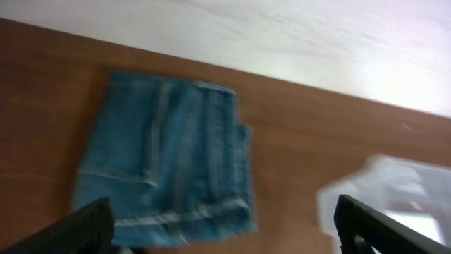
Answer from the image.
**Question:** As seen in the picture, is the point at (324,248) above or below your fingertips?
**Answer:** below

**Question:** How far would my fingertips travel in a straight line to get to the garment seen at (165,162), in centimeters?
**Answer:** 21.1 centimeters

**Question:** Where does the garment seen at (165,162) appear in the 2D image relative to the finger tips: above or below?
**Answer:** above

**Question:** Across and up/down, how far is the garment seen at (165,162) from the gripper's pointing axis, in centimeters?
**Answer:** left 7.7 centimeters, then down 9.7 centimeters

